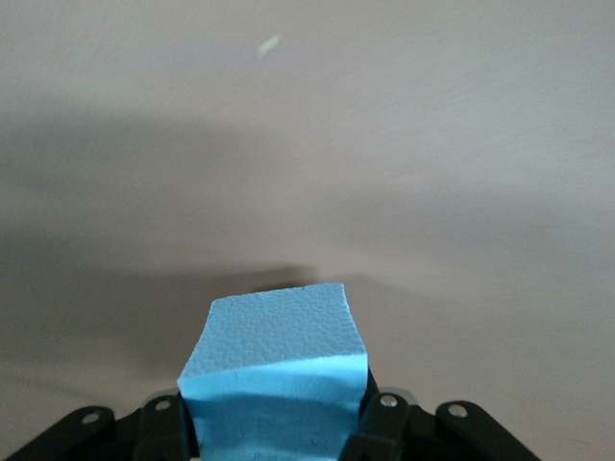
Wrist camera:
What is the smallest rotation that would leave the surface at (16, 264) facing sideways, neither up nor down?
Roughly 90 deg
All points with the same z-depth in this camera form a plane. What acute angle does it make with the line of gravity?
Roughly 74 deg
